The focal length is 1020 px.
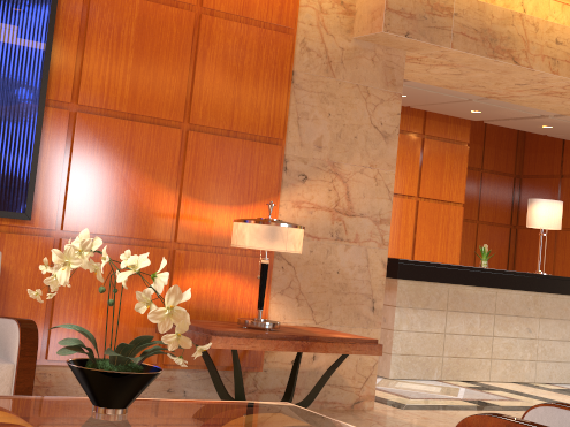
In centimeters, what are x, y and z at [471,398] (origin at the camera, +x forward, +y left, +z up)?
(906, -162, -161)

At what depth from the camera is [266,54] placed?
7.11 metres

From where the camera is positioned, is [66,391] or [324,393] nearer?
[66,391]

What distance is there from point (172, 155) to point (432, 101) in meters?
5.33

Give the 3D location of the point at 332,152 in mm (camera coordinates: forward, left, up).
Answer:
(7499, -346, 450)

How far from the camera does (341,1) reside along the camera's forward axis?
752 centimetres

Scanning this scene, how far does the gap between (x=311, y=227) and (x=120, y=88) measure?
179 centimetres

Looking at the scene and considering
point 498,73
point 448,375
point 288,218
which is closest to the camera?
point 288,218

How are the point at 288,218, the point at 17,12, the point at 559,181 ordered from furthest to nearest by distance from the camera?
the point at 559,181
the point at 288,218
the point at 17,12

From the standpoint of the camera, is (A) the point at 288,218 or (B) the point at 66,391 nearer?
(B) the point at 66,391

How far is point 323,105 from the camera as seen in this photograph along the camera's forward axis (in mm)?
7445

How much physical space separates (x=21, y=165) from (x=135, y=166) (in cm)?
78

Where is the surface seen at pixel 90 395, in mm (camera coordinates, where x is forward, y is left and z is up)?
(3471, 659, -614)

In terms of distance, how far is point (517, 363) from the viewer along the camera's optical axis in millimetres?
10814

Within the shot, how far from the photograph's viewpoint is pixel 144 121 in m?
6.64

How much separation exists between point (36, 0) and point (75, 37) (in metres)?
0.34

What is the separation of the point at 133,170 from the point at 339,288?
1.88 meters

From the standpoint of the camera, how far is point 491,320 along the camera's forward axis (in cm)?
1060

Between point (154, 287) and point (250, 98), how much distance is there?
3727 millimetres

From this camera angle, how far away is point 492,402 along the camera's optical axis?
8.98 meters

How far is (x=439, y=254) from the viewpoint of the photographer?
13.2 meters

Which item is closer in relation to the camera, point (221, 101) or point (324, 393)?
point (221, 101)

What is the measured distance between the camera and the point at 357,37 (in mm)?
7544
